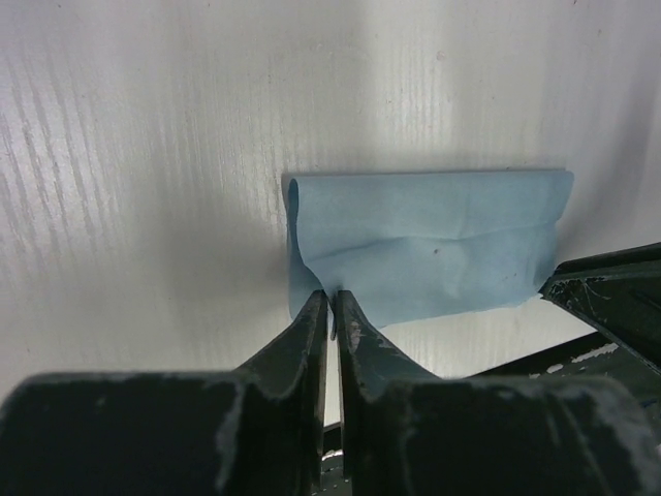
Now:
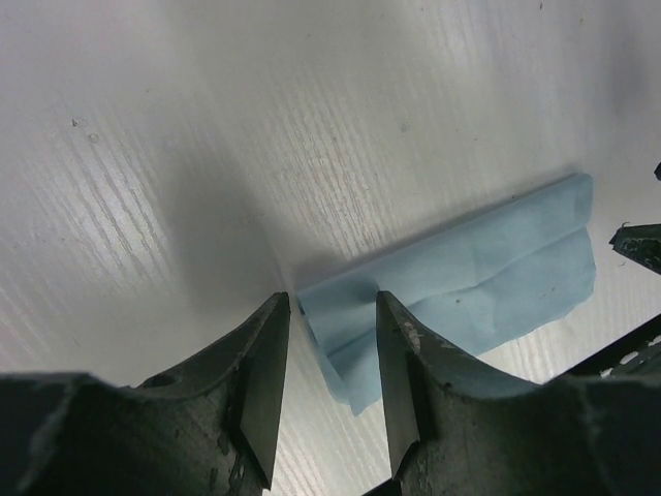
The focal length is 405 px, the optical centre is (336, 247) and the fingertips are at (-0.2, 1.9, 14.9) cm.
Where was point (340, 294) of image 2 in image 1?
[336, 195]
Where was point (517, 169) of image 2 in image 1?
[518, 143]
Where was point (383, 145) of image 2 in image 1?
[416, 63]
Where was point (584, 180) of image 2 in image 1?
[566, 176]
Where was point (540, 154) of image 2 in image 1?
[539, 137]
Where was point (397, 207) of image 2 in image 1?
[410, 131]
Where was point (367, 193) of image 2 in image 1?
[388, 106]
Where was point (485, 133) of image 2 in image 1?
[502, 96]
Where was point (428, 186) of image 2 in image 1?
[442, 123]
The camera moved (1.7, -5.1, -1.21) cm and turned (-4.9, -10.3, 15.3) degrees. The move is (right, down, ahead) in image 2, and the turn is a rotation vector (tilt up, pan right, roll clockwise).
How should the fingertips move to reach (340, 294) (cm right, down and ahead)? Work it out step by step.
Same point in image 1: (336, 195)
Lens distortion: small
Corrected for the turn = (336, 195) rotated by (4.9, 10.3, -15.3) degrees = (390, 151)
Disparity in y = 151 - 294 = -143 px
Pixels from centre = 151 - 247 = -96 px
Depth = (focal length * move down - pixels from centre * move ahead) / disparity = (405 * (-5.1) - (-96) * (-1.21)) / (-143) = (-2065.5 - 116.16) / (-143) = -2181.66 / (-143) = 15.3 cm
Right of the camera = (x - centre x) * depth / focal length = (340 - 336) * 15.3 / 405 = 0.2 cm
Down from the camera = (y - centre y) * depth / focal length = (294 - 247) * 15.3 / 405 = 1.8 cm
From the fingertips = (right, down, depth) - fingertips = (0.2, 1.8, 15.3) - (-0.2, 1.9, 14.9) = (0.4, -0.1, 0.4) cm
Between the fingers? yes
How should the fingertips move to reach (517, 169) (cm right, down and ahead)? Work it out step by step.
Same point in image 1: (518, 143)
Lens distortion: small
Corrected for the turn = (518, 143) rotated by (4.9, 10.3, -15.3) degrees = (576, 31)
Disparity in y = 31 - 169 = -138 px
Pixels from centre = 31 - 247 = -216 px
Depth = (focal length * move down - pixels from centre * move ahead) / disparity = (405 * (-5.1) - (-216) * (-1.21)) / (-138) = (-2065.5 - 261.36) / (-138) = -2326.86 / (-138) = 16.9 cm
Right of the camera = (x - centre x) * depth / focal length = (517 - 336) * 16.9 / 405 = 7.6 cm
Down from the camera = (y - centre y) * depth / focal length = (169 - 247) * 16.9 / 405 = -3.3 cm
From the fingertips = (right, down, depth) - fingertips = (7.6, -3.3, 16.9) - (-0.2, 1.9, 14.9) = (7.8, -5.2, 2.0) cm
Between the fingers? no
